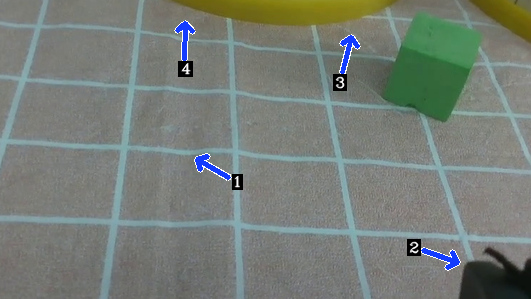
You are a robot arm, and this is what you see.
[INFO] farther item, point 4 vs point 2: point 4
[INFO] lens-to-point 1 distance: 278 mm
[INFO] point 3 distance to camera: 361 mm
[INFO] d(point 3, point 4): 92 mm
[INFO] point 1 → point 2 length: 116 mm
